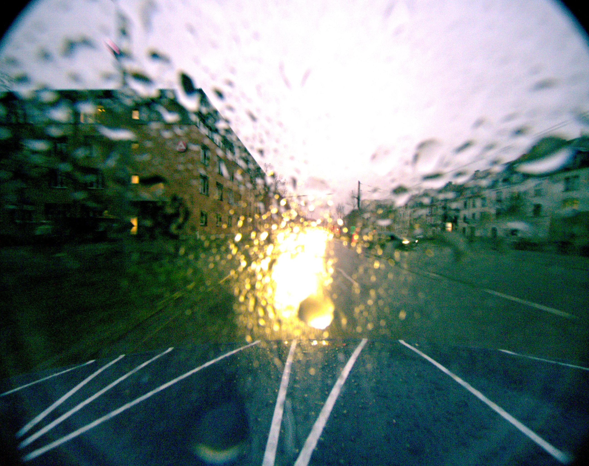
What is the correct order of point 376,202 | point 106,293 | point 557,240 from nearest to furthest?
1. point 106,293
2. point 376,202
3. point 557,240

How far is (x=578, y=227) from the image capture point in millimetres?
29933

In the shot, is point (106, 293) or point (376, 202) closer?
point (106, 293)

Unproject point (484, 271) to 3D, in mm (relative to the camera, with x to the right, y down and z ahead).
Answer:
(7746, 1462, 8494)

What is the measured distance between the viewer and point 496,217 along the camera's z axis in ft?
143

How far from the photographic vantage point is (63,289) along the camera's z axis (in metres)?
4.44

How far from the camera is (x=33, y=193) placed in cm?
2070

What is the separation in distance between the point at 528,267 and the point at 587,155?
4002cm

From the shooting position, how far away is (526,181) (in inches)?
1463

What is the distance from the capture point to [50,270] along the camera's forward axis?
655 centimetres

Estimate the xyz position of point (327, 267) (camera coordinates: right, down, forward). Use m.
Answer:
(1.42, 1.40, 9.17)

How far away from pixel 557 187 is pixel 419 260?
41.4 m

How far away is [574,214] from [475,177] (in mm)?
27434

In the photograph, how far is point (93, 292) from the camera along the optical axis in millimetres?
4260

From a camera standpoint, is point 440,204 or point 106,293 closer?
point 106,293

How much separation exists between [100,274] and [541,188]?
56.3m

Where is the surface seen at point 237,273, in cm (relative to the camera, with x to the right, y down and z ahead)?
(-221, 143, 785)

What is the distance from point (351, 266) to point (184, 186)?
1773 cm

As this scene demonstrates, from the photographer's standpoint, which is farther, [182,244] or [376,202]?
[376,202]

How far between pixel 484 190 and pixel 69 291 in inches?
2546

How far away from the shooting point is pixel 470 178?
55.8 meters

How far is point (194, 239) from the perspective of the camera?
65.8 feet

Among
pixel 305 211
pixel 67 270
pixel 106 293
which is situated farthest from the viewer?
pixel 305 211
